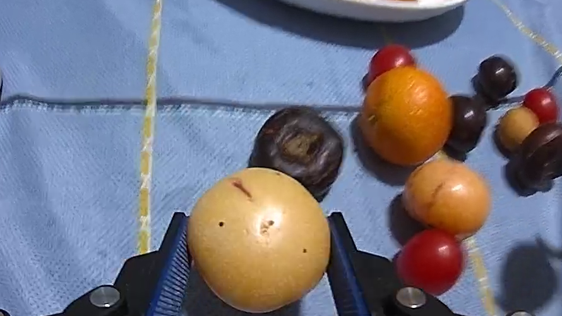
From the camera's view, would pushing the round tan pear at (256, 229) on its right side make it slide toward the pale fruit at (446, 195)?
A. yes B. no
B. no
With x increasing rightward in the image, would sorting the list [the pale fruit at (446, 195), the round tan pear] by descending x leave it unchanged?
A. yes B. no
A. yes
Suppose both were swapped for identical balls at the same spots. Which ball would appear larger, the pale fruit at (446, 195) or the round tan pear?
A. the pale fruit B. the round tan pear
B. the round tan pear
If a depth cutoff kept only the closer of the pale fruit at (446, 195) and the round tan pear, would the pale fruit at (446, 195) be kept?
A. yes B. no
B. no
